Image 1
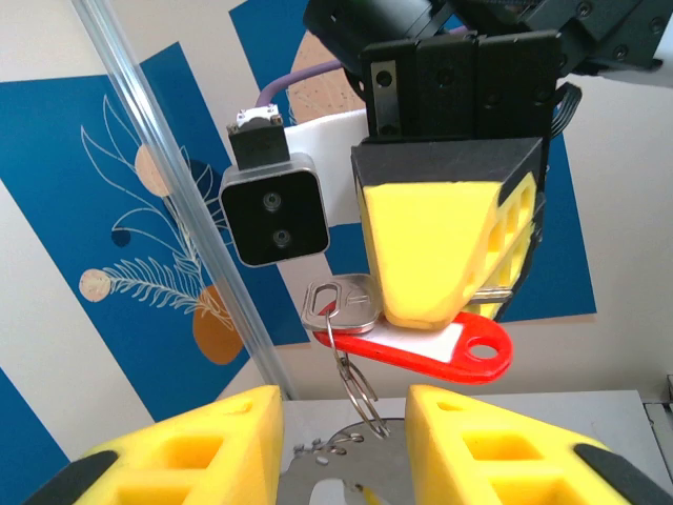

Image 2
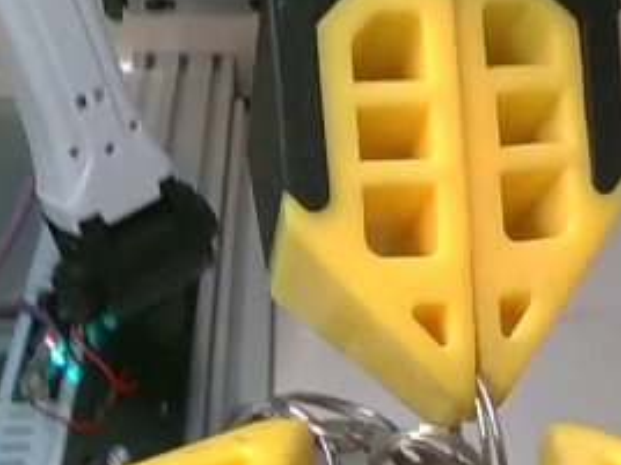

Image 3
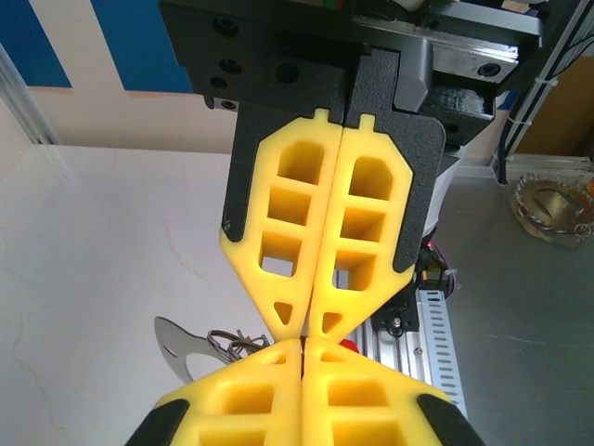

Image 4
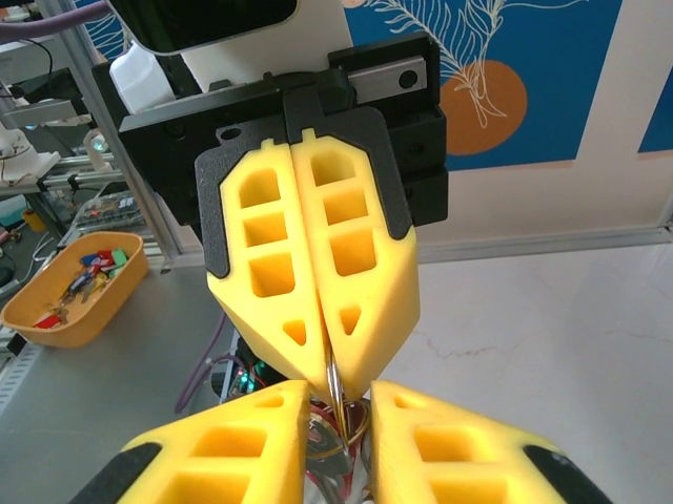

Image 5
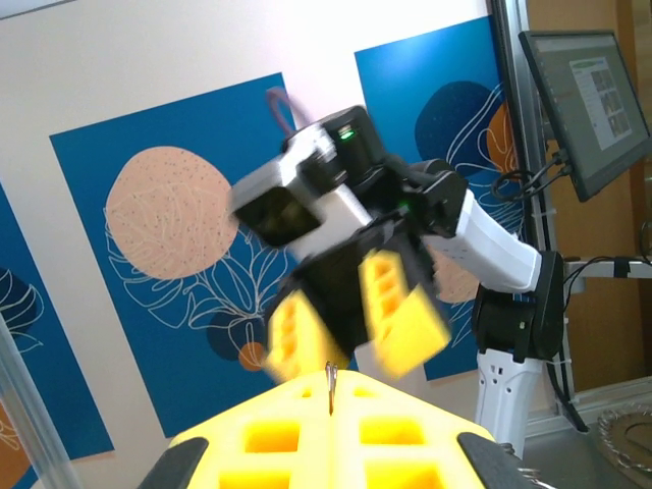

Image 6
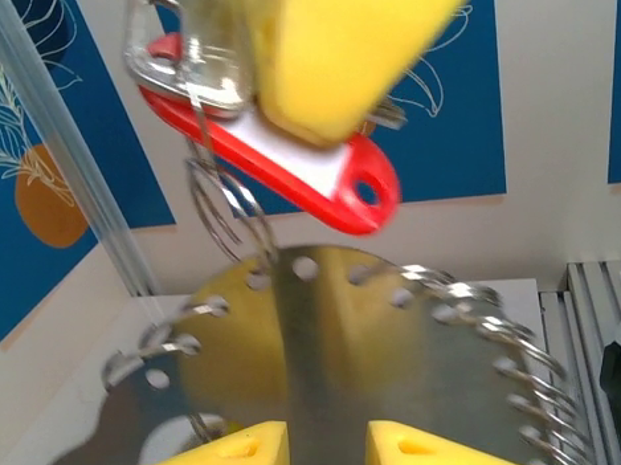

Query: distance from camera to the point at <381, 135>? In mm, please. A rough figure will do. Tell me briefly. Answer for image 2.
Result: 126 mm or so.
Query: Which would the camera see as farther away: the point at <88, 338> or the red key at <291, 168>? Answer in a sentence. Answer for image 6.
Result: It's the point at <88, 338>.
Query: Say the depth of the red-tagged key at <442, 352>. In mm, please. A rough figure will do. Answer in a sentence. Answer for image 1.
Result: That's 92 mm.
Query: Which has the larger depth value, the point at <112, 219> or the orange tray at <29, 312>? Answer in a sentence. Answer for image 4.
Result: The point at <112, 219>, it's more distant.
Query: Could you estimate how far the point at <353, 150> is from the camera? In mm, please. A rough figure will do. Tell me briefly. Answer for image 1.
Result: Estimated at 141 mm.
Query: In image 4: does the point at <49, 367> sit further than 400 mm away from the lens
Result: yes
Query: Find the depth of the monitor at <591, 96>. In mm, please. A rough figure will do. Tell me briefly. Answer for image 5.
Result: About 584 mm.
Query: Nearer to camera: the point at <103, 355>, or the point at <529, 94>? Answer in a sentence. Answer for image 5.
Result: The point at <529, 94> is the nearer one.
